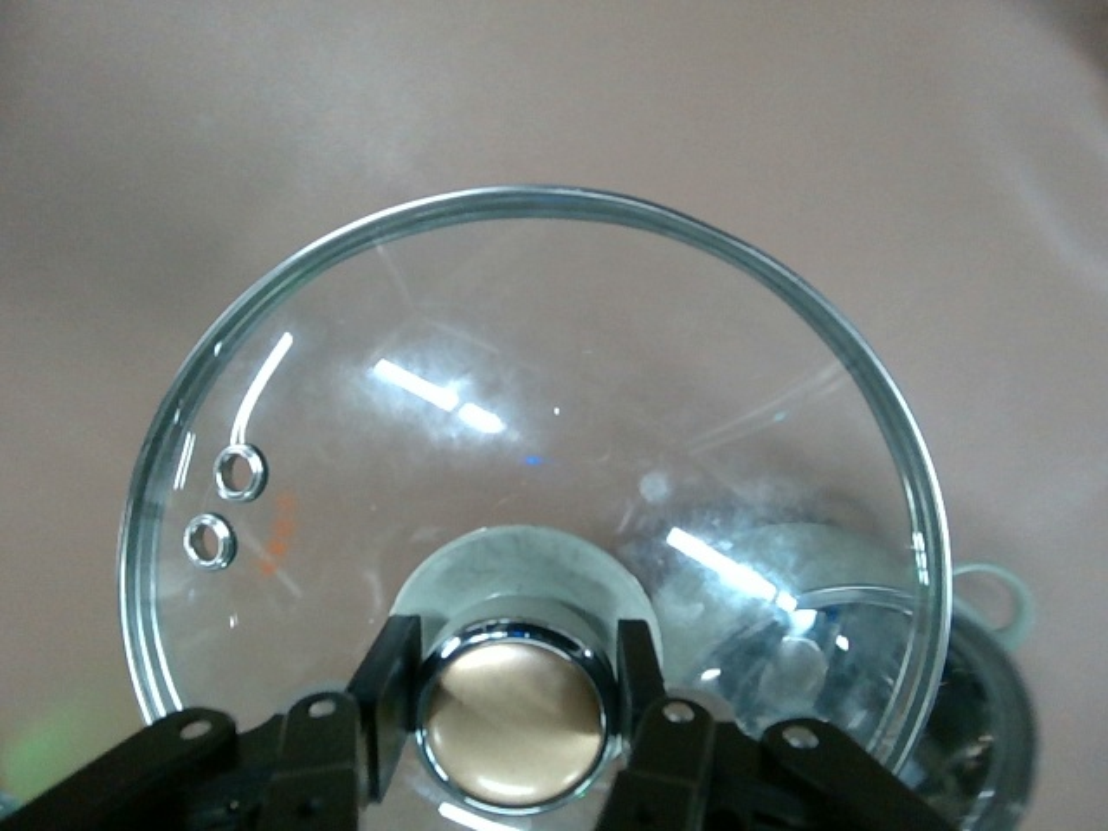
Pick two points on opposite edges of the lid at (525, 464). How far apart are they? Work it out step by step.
Actual size ≈ 21.7 cm
Opposite edges: (148, 441), (936, 489)
Apparent size = sqrt((936 - 148)^2 + (489 - 441)^2) = 789 px
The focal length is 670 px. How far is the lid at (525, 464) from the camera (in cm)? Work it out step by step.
Distance from the camera = focal length * actual size / apparent size = 670 * 21.7 / 789 = 18.4 cm
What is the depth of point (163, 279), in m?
0.495
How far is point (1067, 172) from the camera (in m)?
0.486
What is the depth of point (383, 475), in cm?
20.1
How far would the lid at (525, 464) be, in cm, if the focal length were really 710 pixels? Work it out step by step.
Distance from the camera = focal length * actual size / apparent size = 710 * 21.7 / 789 = 19.5 cm
